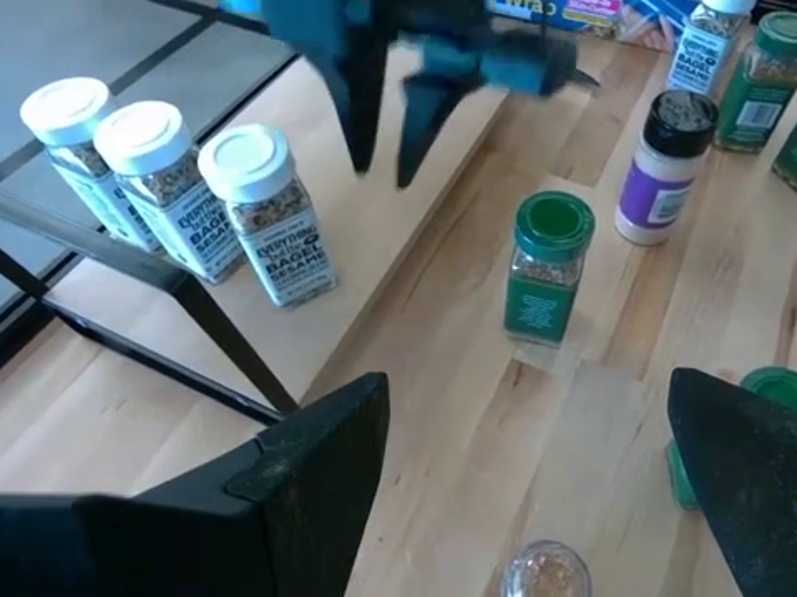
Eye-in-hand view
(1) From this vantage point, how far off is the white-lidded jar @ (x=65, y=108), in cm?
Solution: approx. 28.6 centimetres
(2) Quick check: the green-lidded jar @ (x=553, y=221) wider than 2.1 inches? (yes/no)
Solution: no
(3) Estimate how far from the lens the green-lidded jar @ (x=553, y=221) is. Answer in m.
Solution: approx. 0.299 metres
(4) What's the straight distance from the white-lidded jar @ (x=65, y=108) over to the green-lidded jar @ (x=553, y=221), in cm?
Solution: approx. 27.1 centimetres
